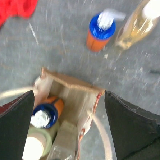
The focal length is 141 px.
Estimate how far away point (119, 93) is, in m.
0.42
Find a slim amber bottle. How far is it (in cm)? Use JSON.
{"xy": [140, 20], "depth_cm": 26.3}
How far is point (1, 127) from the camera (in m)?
0.08
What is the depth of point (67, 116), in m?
0.42
